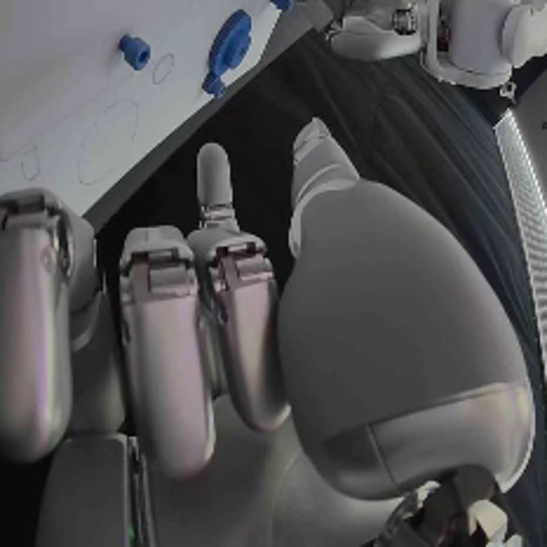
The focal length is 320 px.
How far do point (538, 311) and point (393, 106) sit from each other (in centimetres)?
114.5

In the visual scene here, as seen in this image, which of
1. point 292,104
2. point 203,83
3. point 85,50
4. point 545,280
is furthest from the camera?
point 545,280

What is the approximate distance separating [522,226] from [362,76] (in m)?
1.37

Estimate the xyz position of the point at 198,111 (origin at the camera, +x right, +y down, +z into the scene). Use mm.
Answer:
(-93, -152, 351)

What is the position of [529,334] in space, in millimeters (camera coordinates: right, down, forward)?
(1182, 287, 1188)

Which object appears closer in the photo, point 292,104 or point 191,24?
point 191,24

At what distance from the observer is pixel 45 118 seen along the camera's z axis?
11.8cm

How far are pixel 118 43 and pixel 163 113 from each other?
0.420 feet

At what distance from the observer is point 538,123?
1.89 metres

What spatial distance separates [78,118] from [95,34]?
5.8cm

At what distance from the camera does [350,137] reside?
1.02 metres

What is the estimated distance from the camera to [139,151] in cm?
26.1

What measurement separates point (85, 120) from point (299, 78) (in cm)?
95.3

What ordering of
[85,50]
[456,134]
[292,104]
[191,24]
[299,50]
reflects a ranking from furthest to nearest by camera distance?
[456,134] → [299,50] → [292,104] → [191,24] → [85,50]

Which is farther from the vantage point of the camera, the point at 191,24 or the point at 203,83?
the point at 203,83

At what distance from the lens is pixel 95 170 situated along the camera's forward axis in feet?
0.69

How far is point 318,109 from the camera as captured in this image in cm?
97.4

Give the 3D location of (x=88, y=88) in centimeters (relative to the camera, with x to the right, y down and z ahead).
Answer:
(-9.6, -7.0, 13.3)

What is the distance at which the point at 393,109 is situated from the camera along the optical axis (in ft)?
4.28

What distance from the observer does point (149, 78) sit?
20.3 cm

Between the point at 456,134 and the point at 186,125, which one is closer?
the point at 186,125

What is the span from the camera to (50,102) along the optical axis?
0.11 metres

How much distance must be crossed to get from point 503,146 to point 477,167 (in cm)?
98.4
